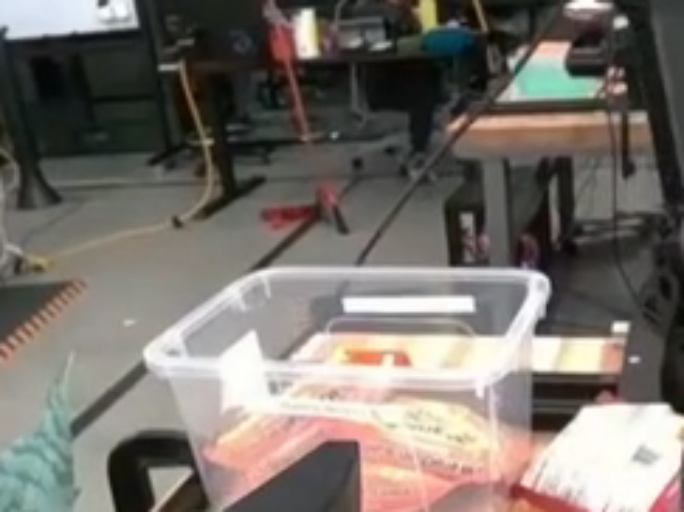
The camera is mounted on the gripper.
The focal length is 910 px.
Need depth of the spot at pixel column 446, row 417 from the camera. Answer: 22.6 inches
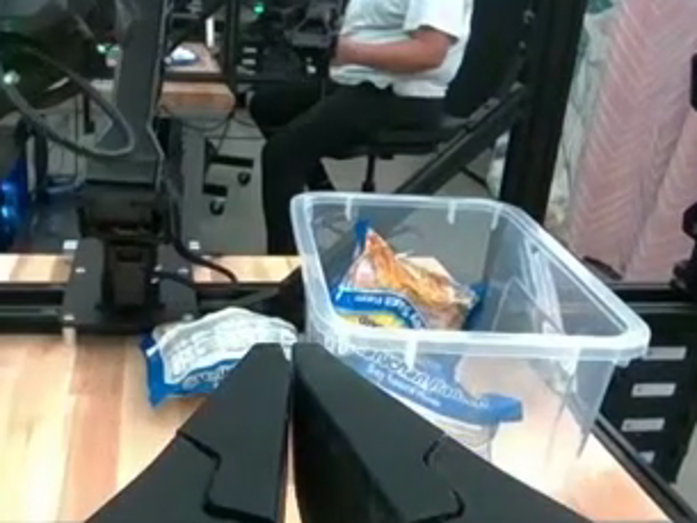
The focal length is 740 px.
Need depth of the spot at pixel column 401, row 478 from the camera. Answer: 2.7 inches
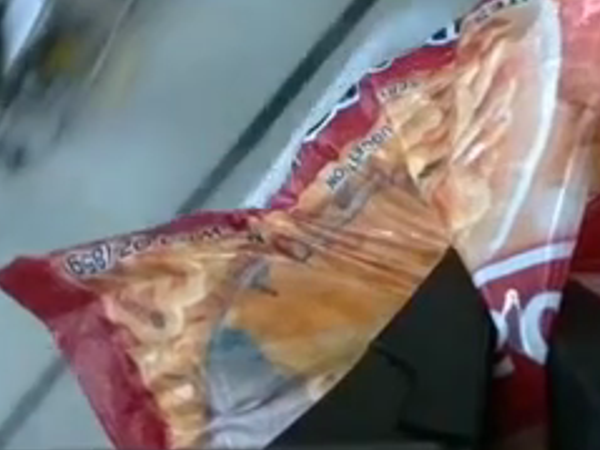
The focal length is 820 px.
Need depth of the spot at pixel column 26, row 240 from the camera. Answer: 102.6 inches
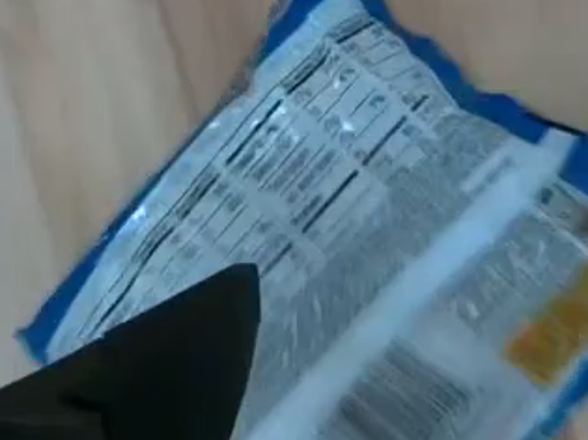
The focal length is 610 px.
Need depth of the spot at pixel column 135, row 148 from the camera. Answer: 7.2 inches
